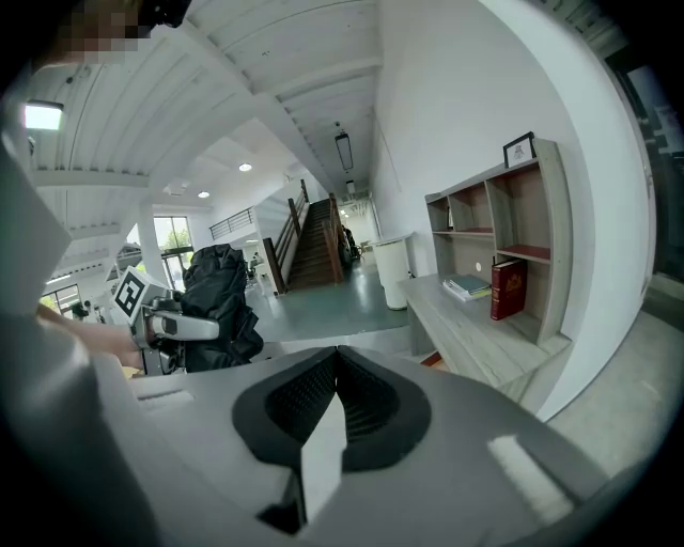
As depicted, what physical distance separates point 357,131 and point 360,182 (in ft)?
8.12

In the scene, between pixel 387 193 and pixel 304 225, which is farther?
pixel 304 225

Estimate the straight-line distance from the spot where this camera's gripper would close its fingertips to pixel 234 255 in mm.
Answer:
197

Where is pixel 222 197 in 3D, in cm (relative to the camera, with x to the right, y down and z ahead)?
(-442.0, -281.9, 498.1)

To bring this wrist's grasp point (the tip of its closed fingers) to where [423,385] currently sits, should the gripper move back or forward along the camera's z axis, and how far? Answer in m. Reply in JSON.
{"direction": "back", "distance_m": 0.048}

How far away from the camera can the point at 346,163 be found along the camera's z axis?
2799 mm

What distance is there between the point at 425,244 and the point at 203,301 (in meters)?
1.86

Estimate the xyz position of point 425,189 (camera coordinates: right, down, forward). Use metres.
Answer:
(0.790, -0.753, 1.282)

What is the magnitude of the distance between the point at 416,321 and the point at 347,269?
3.21 metres

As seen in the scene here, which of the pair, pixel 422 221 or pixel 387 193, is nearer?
pixel 422 221

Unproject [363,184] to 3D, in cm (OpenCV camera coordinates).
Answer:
(79.7, -289.4, 491.5)

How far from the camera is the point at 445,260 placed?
111.8 cm

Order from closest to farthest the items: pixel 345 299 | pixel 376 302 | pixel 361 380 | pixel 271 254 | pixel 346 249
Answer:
pixel 361 380
pixel 376 302
pixel 345 299
pixel 271 254
pixel 346 249

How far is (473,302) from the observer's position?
67.8 cm

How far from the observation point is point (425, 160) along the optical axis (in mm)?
1093

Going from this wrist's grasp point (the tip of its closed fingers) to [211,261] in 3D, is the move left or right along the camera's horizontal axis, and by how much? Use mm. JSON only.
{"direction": "left", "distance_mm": 174}

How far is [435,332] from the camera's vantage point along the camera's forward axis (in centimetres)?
59.0

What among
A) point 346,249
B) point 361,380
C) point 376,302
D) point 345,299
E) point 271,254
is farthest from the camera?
point 346,249

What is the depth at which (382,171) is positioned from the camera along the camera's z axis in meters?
2.64

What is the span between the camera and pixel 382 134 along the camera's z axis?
1897mm

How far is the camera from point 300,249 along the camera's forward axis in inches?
178.94

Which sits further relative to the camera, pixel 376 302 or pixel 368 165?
pixel 368 165

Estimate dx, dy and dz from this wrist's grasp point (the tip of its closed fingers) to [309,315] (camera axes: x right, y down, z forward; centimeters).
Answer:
(-41.2, 55.6, 204.4)

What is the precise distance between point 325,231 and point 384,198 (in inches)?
55.96

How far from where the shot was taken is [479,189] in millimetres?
622

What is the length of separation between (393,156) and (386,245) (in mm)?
1312

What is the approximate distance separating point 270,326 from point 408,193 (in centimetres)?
248.6
